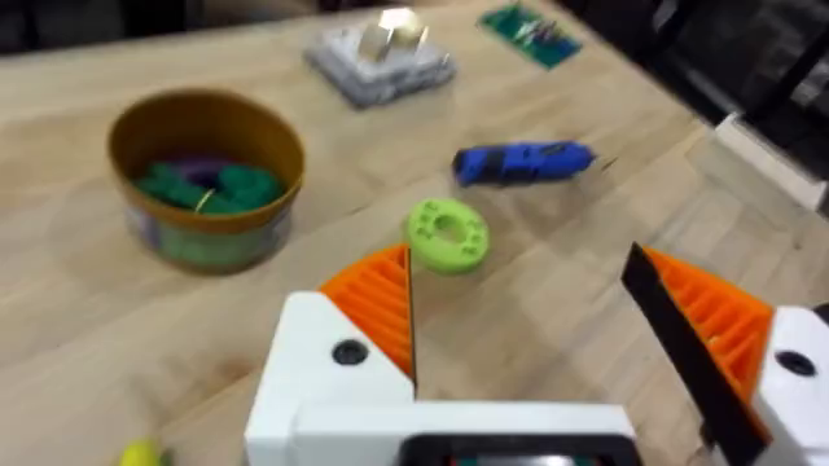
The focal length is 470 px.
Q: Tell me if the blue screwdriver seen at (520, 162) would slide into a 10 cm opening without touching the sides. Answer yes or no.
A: Yes
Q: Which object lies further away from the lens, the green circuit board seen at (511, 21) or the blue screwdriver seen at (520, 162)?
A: green circuit board
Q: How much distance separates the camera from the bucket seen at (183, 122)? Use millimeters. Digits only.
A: 399
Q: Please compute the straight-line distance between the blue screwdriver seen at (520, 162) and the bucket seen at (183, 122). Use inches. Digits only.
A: 14.4
